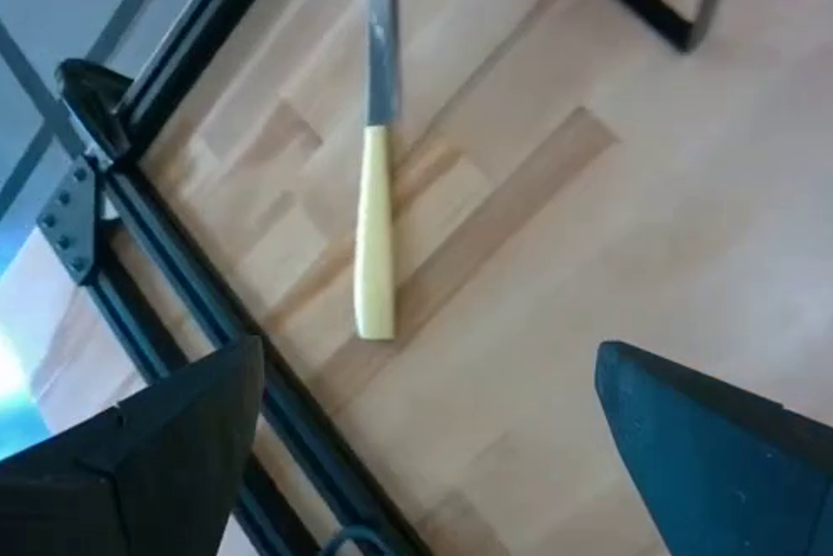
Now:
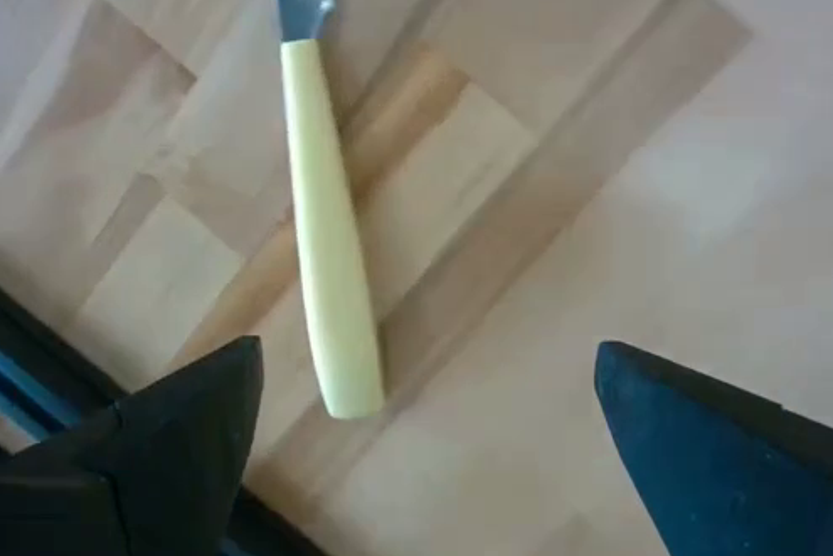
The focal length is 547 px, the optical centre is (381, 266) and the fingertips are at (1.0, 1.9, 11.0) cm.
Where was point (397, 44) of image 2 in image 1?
[427, 131]
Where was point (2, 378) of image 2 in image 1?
[195, 293]
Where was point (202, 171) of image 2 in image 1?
[317, 191]
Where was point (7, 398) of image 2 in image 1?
[195, 306]
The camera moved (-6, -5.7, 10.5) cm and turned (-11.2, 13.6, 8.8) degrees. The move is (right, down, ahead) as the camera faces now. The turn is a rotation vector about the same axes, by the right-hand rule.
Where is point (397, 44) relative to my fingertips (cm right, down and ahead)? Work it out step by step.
Match in image 1: (427, 131)
Lens distortion: small
With the camera's turn undone = (427, 131) rotated by (11.2, -13.6, -8.8) degrees = (263, 12)
Parallax in x = 263 - 397 = -134 px
Pixels from centre = 263 - 381 = -118 px
Depth = (focal length * move right - pixels from centre * move ahead) / parallax = (547 * (-6) - (-118) * 10.5) / (-134) = (-3282 - (-1239)) / (-134) = -2043 / (-134) = 15.2 cm
Right of the camera = (x - centre x) * depth / focal length = (397 - 381) * 15.2 / 547 = 0.4 cm
Down from the camera = (y - centre y) * depth / focal length = (44 - 266) * 15.2 / 547 = -6.2 cm
From the fingertips = (right, down, depth) - fingertips = (0.4, -6.2, 15.2) - (1.0, 1.9, 11.0) = (-0.6, -8.1, 4.2) cm
Between the fingers? no
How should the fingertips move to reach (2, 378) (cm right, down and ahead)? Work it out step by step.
Match in image 1: (195, 293)
Lens distortion: small
With the camera's turn undone = (195, 293) rotated by (11.2, -13.6, -8.8) degrees = (32, 225)
Parallax in y = 225 - 378 = -153 px
Pixels from centre = 225 - 266 = -41 px
Depth = (focal length * move down - pixels from centre * move ahead) / parallax = (547 * (-5.7) - (-41) * 10.5) / (-153) = (-3117.9 - (-430.5)) / (-153) = -2687.4 / (-153) = 17.6 cm
Right of the camera ~ -12.4 cm
Down from the camera ~ 3.7 cm
From the fingertips = (right, down, depth) - fingertips = (-12.4, 3.7, 17.6) - (1.0, 1.9, 11.0) = (-13.4, 1.8, 6.6) cm
Between the fingers? no
